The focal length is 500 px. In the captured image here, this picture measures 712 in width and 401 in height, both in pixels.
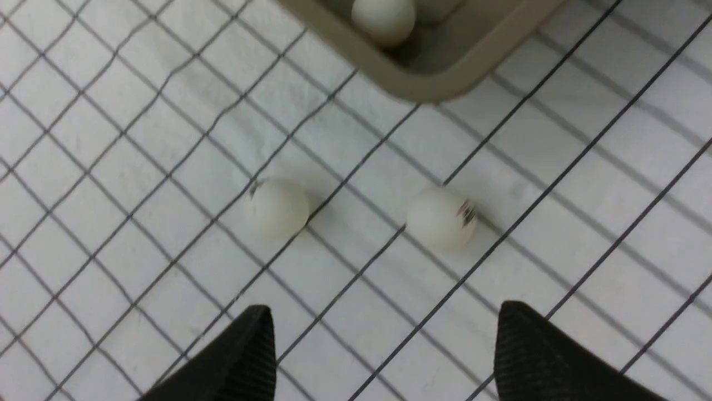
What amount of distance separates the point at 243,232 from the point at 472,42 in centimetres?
19.2

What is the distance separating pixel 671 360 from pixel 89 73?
42.0cm

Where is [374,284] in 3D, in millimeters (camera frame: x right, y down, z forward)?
(5, 46, 308)

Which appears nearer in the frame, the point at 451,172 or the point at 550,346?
the point at 550,346

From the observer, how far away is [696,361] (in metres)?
0.271

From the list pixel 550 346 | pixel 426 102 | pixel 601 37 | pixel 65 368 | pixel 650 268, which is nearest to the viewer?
pixel 550 346

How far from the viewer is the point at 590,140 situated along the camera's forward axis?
30.2 centimetres

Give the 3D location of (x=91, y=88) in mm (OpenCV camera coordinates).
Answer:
(-199, -88, 367)

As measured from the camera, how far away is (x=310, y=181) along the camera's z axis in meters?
0.325

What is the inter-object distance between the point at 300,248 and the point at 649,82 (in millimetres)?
234

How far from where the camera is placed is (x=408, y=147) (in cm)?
31.8

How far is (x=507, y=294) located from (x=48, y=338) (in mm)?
304

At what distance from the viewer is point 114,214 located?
0.347 m

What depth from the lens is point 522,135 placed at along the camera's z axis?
0.309 m

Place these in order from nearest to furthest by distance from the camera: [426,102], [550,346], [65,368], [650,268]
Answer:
[550,346], [426,102], [650,268], [65,368]

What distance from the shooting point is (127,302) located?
0.335m

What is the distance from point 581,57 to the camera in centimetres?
31.3

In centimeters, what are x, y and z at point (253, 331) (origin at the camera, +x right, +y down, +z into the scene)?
(-2.3, 2.5, 10.3)

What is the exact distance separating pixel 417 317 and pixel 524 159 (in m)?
0.115

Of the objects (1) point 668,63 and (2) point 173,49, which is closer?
(1) point 668,63

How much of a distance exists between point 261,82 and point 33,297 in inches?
8.52

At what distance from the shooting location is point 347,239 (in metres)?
0.315

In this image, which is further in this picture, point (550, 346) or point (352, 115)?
point (352, 115)
